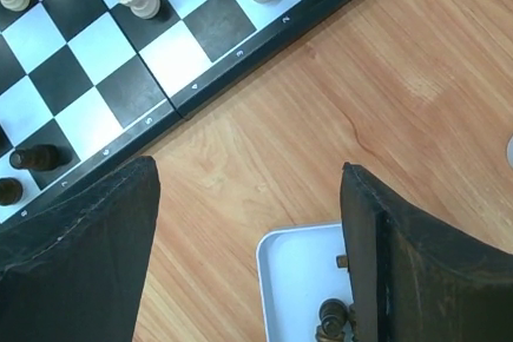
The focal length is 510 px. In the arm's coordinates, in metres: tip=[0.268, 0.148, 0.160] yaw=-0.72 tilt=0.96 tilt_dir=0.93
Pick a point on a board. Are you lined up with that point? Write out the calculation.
Board: pixel (79, 77)
Where the gripper would land if lowered straight down: (289, 161)
Offset right in the picture ≈ -0.122 m
Offset up in the picture ≈ 0.050 m
Picture right, in the arm's axes = (cos(yaw), sin(yaw)) = (cos(-0.72), sin(-0.72)) = (0.752, -0.659)
Picture up, in the arm's axes = (-sin(yaw), cos(yaw)) = (0.659, 0.752)
Move = offset right × picture right + offset up × picture up = -0.122 × (0.752, -0.659) + 0.050 × (0.659, 0.752) = (-0.059, 0.118) m
New position = tip + move = (0.268, 0.148) + (-0.059, 0.118) = (0.209, 0.266) m
Distance to move = √((-0.059)² + 0.118²) = 0.132 m
Lined up (within 0.02 m)? 0.132 ≥ 0.02, so no
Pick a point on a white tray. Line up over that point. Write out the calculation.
White tray: pixel (302, 278)
Where the gripper would land if lowered straight down: (289, 161)
Offset right in the picture ≈ 0.007 m
Offset up in the picture ≈ -0.067 m
Picture right, in the arm's axes = (cos(yaw), sin(yaw)) = (cos(-0.72), sin(-0.72)) = (0.752, -0.659)
Picture up, in the arm's axes = (-sin(yaw), cos(yaw)) = (0.659, 0.752)
Move = offset right × picture right + offset up × picture up = 0.007 × (0.752, -0.659) + (-0.067) × (0.659, 0.752) = (-0.039, -0.055) m
New position = tip + move = (0.268, 0.148) + (-0.039, -0.055) = (0.229, 0.093) m
Distance to move = √((-0.039)² + (-0.055)²) = 0.067 m
Already lined up (within 0.02 m)? 0.067 ≥ 0.02, so no
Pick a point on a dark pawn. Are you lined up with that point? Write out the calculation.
Dark pawn: pixel (2, 192)
Where the gripper would land if lowered straight down: (289, 161)
Offset right in the picture ≈ -0.163 m
Offset up in the picture ≈ -0.017 m
Picture right, in the arm's axes = (cos(yaw), sin(yaw)) = (cos(-0.72), sin(-0.72)) = (0.752, -0.659)
Picture up, in the arm's axes = (-sin(yaw), cos(yaw)) = (0.659, 0.752)
Move = offset right × picture right + offset up × picture up = -0.163 × (0.752, -0.659) + (-0.017) × (0.659, 0.752) = (-0.134, 0.095) m
New position = tip + move = (0.268, 0.148) + (-0.134, 0.095) = (0.134, 0.243) m
Distance to move = √((-0.134)² + 0.095²) = 0.164 m
Lined up (within 0.02 m)? 0.164 ≥ 0.02, so no
